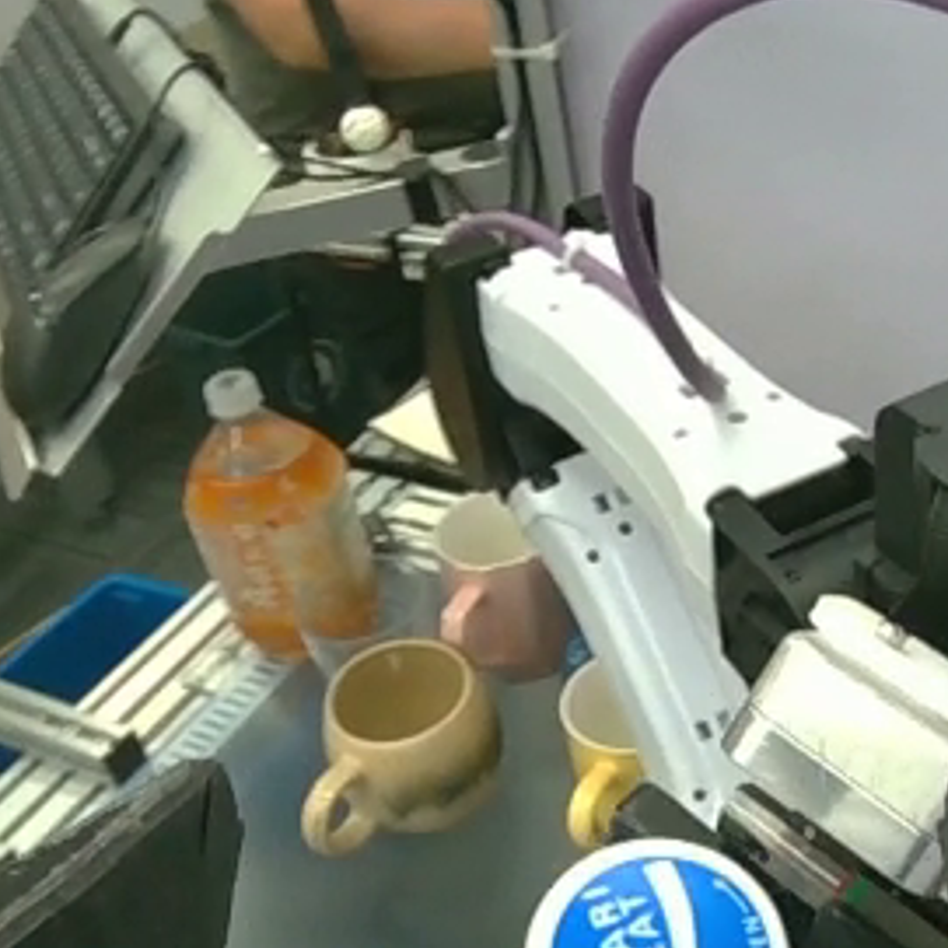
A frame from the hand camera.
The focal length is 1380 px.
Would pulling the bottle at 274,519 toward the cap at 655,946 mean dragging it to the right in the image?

Yes

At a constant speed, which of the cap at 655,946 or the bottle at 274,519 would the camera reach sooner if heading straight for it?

The cap

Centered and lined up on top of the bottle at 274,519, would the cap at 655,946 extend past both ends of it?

No

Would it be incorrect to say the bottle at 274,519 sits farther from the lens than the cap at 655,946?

No

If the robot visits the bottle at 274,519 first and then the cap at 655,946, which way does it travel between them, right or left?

Right

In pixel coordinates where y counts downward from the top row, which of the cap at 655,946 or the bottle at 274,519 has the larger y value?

The cap

